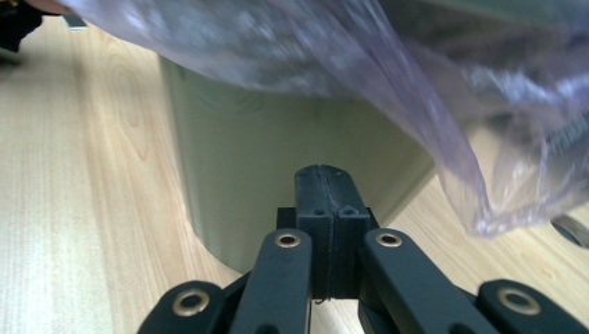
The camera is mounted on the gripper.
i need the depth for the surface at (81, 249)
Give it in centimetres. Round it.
About 20 centimetres.
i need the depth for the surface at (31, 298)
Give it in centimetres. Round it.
About 17 centimetres.
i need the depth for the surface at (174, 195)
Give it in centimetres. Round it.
About 25 centimetres.
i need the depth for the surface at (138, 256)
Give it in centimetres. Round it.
About 20 centimetres.
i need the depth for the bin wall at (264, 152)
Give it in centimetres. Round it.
About 13 centimetres.
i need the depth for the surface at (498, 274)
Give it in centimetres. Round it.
About 26 centimetres.
